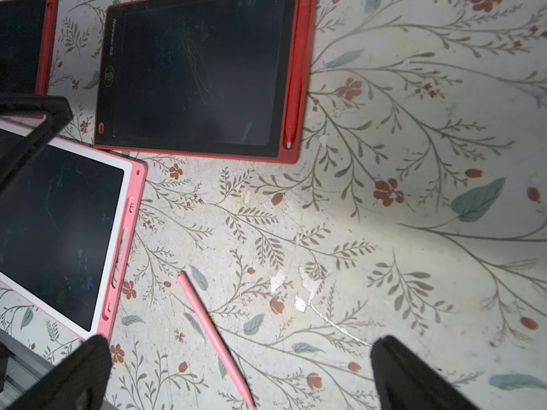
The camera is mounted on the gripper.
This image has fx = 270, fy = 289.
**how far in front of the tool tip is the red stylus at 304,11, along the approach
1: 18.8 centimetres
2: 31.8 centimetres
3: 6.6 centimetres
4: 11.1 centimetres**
1

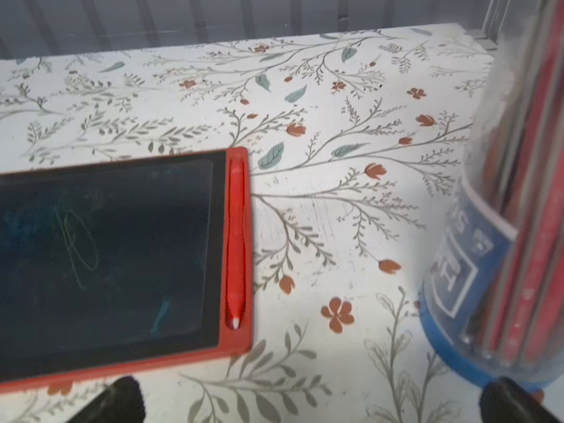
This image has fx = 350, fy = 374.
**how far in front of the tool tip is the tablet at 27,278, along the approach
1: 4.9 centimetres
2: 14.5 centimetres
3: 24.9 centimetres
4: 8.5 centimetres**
4

